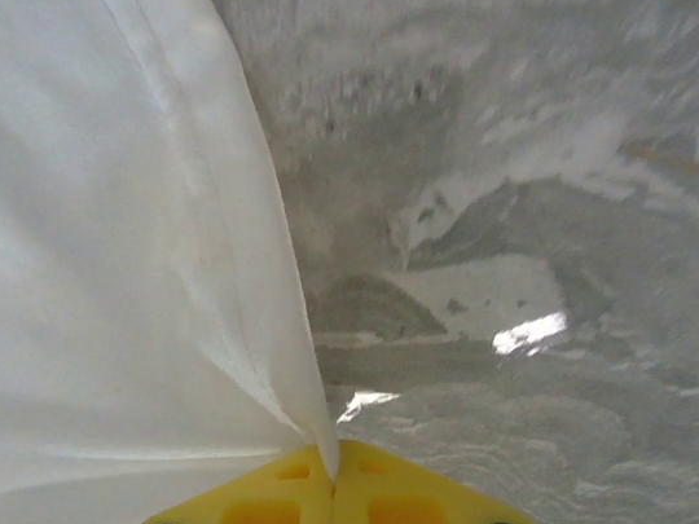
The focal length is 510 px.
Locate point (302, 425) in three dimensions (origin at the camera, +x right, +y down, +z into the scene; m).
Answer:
(-0.011, 0.036, 0.111)

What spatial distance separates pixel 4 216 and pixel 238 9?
0.07 meters

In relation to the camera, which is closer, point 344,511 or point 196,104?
point 344,511

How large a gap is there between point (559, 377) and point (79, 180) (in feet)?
0.35

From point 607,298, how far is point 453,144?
44mm

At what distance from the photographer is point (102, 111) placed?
0.320 ft

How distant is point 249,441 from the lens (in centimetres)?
11.4

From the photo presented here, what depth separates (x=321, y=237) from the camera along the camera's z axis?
3.99 inches

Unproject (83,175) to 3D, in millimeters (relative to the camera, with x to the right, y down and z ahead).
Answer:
(-55, -18, 102)

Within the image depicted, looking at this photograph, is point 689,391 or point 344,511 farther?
point 689,391

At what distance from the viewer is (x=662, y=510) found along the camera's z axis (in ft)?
0.37

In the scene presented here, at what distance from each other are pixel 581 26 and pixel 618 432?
0.08 metres

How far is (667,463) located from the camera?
0.11 metres

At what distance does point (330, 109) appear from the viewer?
95mm

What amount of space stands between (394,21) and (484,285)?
0.171ft

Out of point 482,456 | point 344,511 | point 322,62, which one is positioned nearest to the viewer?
point 344,511

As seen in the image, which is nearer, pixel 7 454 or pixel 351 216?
pixel 351 216

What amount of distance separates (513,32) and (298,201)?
0.05 meters

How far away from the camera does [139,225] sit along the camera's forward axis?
0.342 feet

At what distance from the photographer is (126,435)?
0.387 ft

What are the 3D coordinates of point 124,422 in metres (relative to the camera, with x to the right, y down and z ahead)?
(-0.054, 0.038, 0.117)

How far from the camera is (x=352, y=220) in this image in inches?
3.94

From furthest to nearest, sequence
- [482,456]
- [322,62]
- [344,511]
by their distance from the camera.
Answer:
[482,456] > [322,62] > [344,511]
